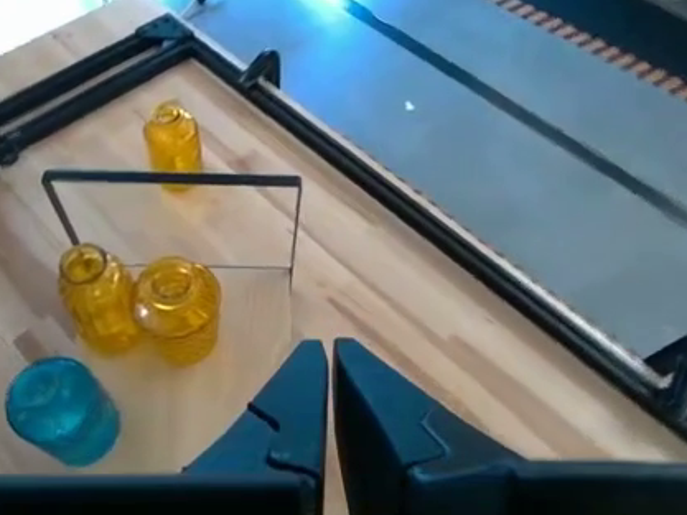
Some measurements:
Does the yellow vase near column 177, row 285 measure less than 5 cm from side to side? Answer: Nope
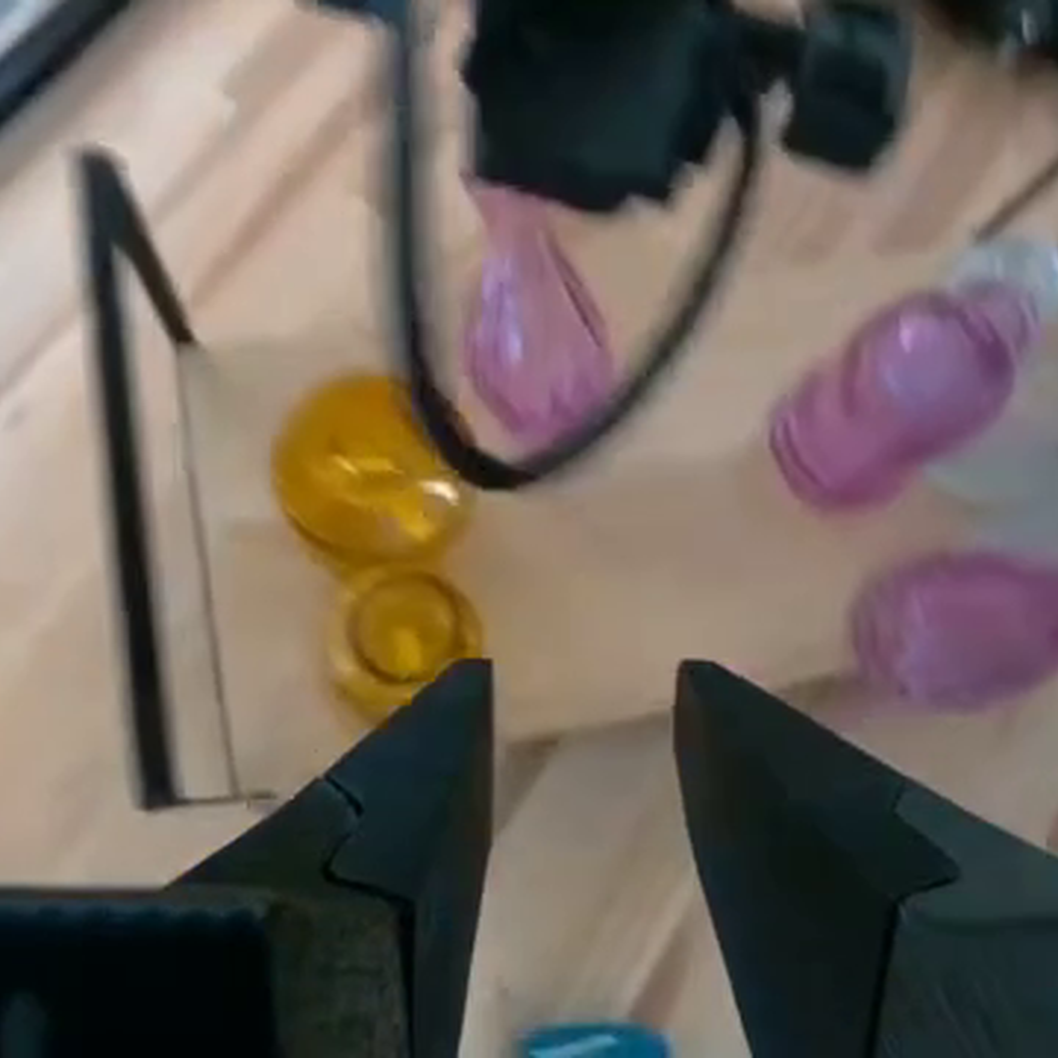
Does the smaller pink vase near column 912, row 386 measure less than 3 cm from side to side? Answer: Nope
